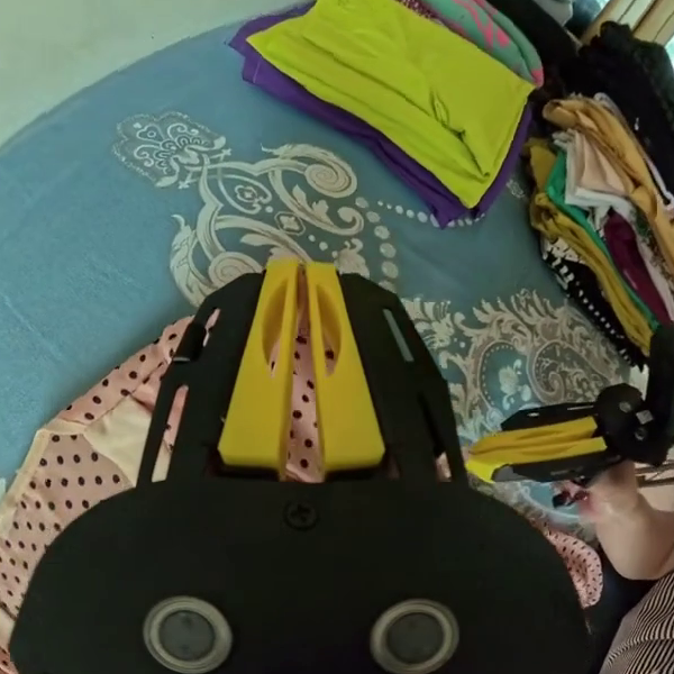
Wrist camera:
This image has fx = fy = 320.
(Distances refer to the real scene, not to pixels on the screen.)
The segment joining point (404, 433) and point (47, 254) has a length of 363 millimetres.
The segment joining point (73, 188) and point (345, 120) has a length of 371 millimetres.
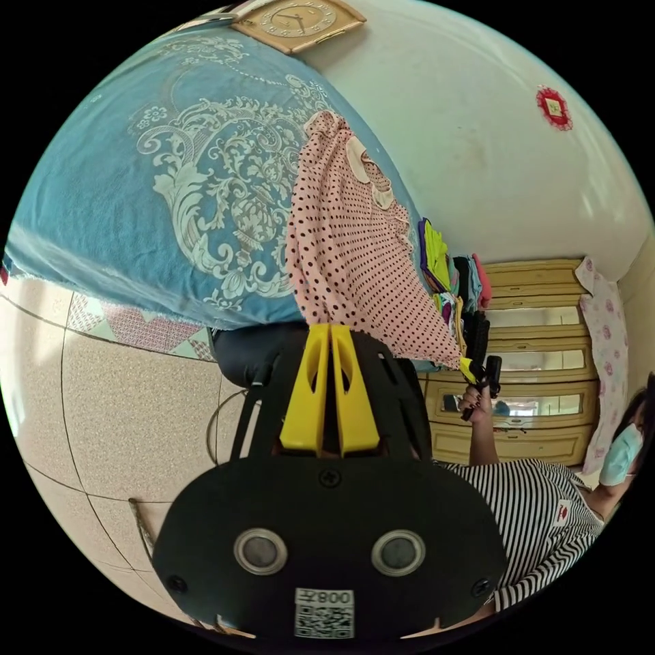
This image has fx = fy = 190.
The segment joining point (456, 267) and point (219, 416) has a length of 1962 millimetres.
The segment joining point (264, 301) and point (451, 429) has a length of 2106 millimetres.
